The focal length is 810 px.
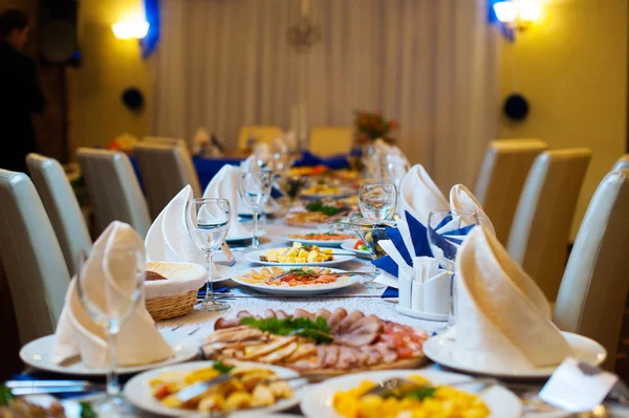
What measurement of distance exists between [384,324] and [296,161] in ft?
14.5

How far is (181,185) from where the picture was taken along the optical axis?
3715mm

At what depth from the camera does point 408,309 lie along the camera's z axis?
4.67 feet

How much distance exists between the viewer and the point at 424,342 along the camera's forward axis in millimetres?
1200

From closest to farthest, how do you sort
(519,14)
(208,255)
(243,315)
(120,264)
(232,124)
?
1. (120,264)
2. (243,315)
3. (208,255)
4. (519,14)
5. (232,124)

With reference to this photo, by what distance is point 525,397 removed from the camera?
1.00 m

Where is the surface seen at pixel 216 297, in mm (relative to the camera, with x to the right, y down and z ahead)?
(-192, 173, 1580)

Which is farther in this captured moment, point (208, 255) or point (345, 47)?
point (345, 47)

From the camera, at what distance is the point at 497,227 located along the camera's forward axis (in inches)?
150

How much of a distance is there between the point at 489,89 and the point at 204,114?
3.10 metres

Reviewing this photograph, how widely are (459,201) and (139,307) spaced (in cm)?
76

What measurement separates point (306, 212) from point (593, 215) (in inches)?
51.8

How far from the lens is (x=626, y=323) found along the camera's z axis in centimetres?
432

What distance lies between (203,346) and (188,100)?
8057mm

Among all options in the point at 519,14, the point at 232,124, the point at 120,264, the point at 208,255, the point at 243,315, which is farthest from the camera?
the point at 232,124

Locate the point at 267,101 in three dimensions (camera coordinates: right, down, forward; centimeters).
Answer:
(-51, -117, 873)

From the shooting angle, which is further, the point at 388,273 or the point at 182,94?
the point at 182,94

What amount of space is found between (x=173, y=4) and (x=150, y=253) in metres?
7.48

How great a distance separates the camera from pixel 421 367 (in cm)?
113

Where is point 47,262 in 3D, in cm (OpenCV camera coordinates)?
(-62, 12, 187)

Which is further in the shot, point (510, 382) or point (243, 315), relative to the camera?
point (243, 315)

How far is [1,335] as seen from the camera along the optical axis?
145 inches

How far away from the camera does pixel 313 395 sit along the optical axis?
36.7 inches
